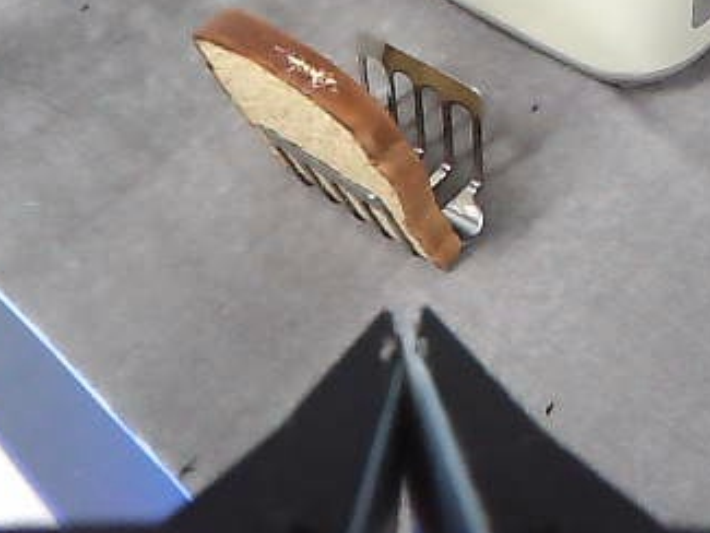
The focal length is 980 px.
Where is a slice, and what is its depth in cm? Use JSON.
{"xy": [289, 92], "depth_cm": 37.7}
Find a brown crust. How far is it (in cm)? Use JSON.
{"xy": [237, 29], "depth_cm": 38.3}
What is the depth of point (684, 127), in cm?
49.8
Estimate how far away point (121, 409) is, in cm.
45.9
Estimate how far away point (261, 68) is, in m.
0.377
